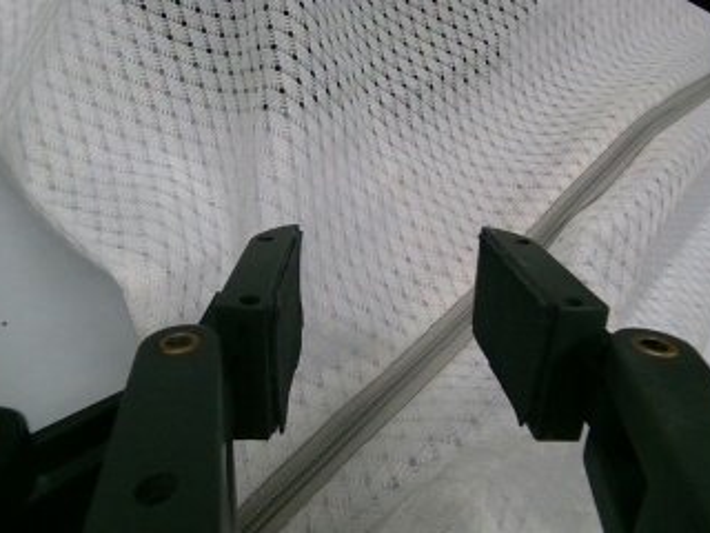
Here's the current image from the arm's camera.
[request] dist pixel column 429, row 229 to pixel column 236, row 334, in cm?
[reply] 14.0
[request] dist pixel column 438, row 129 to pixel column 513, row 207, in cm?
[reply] 5.1
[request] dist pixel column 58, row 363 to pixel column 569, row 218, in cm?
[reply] 20.6
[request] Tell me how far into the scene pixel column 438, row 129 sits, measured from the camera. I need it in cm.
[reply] 22.9
